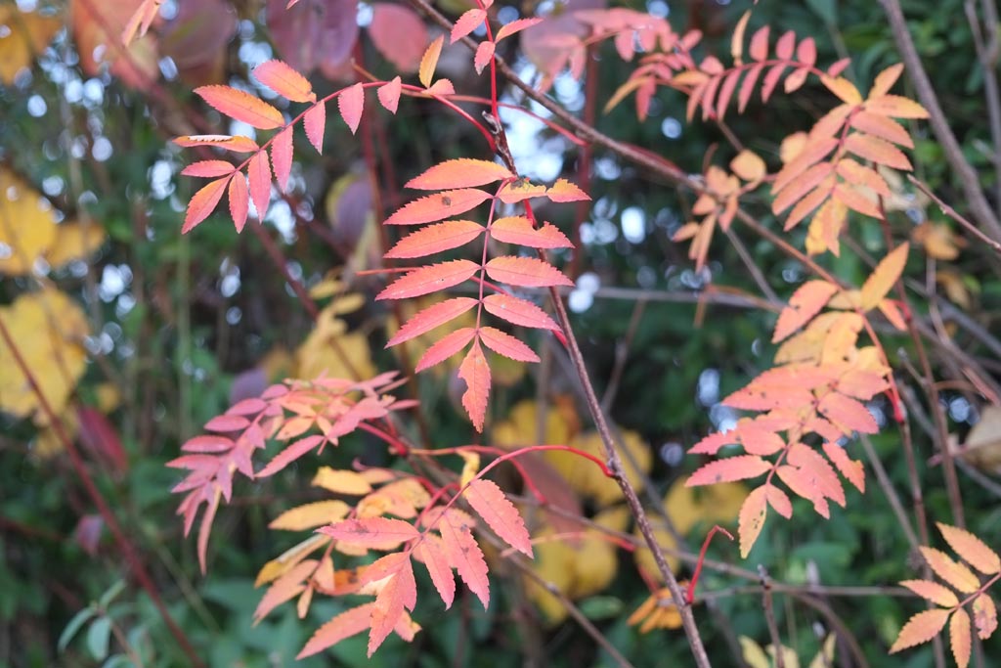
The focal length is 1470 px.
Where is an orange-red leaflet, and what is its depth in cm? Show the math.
Pixel: (459, 174)
Edge pixels: (407, 182), (508, 169)
Size in pixels = sqrt((508 - 407)**2 + (182 - 169)**2) = 102 px
Physical size ~ 4.1 cm
Distance from the camera = focal length * physical size / size in pixels = 1470 * 4.1 / 102 = 59.1 cm
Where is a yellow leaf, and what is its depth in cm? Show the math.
Pixel: (310, 515)
Edge pixels: (267, 525), (349, 507)
Size in pixels = sqrt((349 - 267)**2 + (525 - 507)**2) = 84 px
Physical size ~ 4.0 cm
Distance from the camera = focal length * physical size / size in pixels = 1470 * 4.0 / 84 = 70.0 cm
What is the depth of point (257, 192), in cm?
60.8
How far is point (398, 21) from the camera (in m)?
0.928
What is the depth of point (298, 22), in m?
0.870
